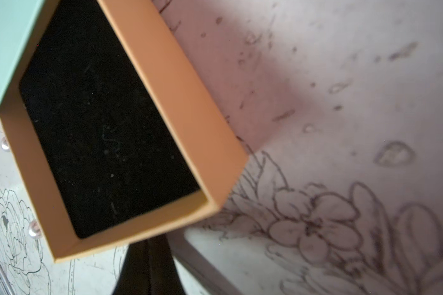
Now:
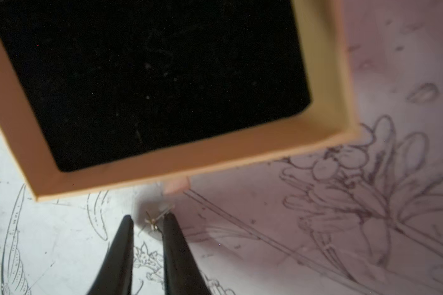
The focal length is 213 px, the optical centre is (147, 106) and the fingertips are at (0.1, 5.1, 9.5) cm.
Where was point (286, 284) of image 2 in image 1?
out of view
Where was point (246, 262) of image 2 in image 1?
out of view
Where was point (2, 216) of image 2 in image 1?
[64, 274]
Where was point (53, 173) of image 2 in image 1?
[71, 240]
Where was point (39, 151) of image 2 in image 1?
[61, 221]
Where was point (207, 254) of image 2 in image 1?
out of view
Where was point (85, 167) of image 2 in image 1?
[90, 235]
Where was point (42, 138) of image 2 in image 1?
[64, 211]
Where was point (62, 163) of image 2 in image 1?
[78, 231]
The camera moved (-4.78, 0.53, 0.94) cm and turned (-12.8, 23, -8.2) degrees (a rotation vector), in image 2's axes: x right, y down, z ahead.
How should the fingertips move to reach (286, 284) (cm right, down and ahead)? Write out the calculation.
Same point in image 1: out of view, so can't triangulate
Depth by eye ≈ 8.9 cm
Right of the camera ≈ 5.8 cm
Down from the camera ≈ 7.0 cm
Offset = (right, down, depth) - fingertips = (5.8, 7.0, 8.9) - (0.1, 5.1, 9.5) = (5.7, 1.9, -0.6) cm
Between the fingers? no
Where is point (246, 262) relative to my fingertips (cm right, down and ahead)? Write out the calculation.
Same point in image 1: out of view, so can't triangulate
Depth by eye ≈ 9.1 cm
Right of the camera ≈ 4.3 cm
Down from the camera ≈ 6.3 cm
Offset = (right, down, depth) - fingertips = (4.3, 6.3, 9.1) - (0.1, 5.1, 9.5) = (4.2, 1.2, -0.4) cm
Between the fingers? maybe
